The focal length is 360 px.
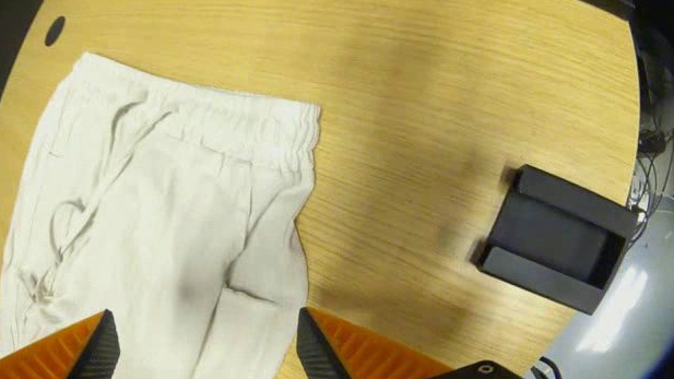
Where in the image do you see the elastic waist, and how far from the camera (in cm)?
(208, 105), 21.8 cm

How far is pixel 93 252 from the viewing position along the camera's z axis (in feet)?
0.749

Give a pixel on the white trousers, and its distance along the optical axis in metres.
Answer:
(162, 236), 0.208 metres

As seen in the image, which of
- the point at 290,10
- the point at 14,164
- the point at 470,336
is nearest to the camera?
the point at 470,336

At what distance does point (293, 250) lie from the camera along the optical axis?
19.4cm

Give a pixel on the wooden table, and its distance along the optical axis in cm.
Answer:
(425, 50), 18.8 cm

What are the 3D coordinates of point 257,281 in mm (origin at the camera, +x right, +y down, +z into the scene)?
(-43, 61, 195)

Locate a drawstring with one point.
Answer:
[70,214]

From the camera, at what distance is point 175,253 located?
20.4cm

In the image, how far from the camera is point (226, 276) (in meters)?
0.199

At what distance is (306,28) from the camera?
0.212m

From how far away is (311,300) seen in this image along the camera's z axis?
0.192m

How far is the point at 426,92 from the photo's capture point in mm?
186

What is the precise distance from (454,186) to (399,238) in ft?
0.137

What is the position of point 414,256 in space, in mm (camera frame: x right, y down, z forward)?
(43, 38, 179)

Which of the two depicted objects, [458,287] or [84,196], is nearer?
[458,287]

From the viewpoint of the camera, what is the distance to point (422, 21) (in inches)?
7.48

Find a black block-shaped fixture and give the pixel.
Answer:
[551, 236]

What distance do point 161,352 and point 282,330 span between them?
0.096 metres

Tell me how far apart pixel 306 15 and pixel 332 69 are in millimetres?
53

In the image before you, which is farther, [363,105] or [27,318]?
[27,318]

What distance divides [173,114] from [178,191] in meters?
0.067
